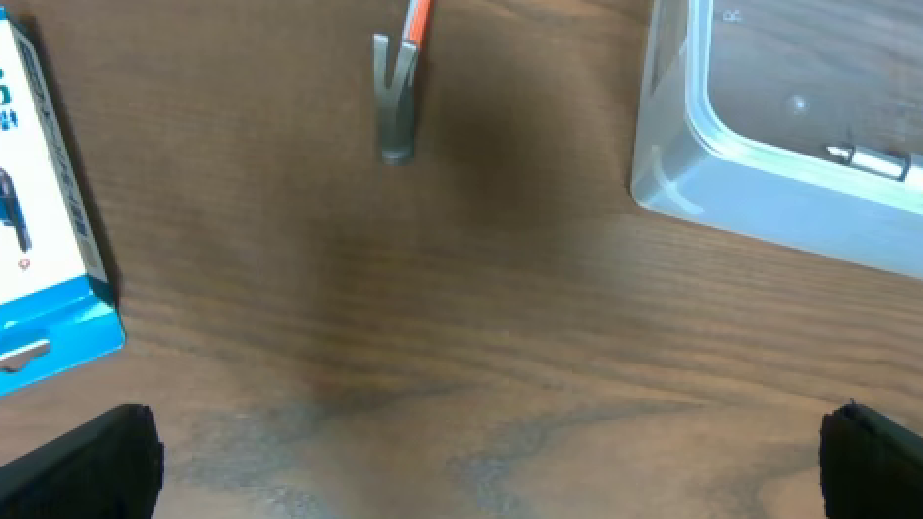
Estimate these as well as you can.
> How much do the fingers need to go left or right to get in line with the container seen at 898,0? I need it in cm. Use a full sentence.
With respect to the gripper tips, the lateral displacement of the container seen at 898,0 is 22.4 cm to the right.
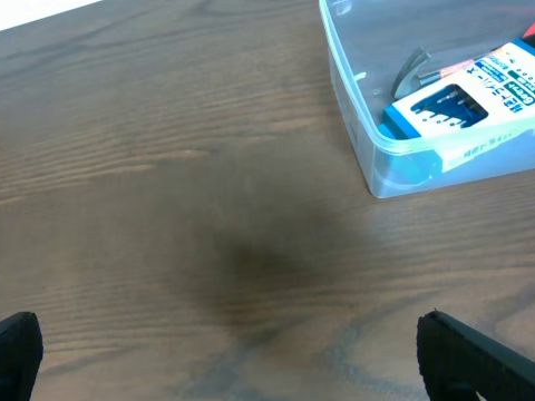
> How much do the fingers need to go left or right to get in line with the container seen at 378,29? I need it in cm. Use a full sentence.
With respect to the gripper tips, the lateral displacement of the container seen at 378,29 is 15.9 cm to the right.
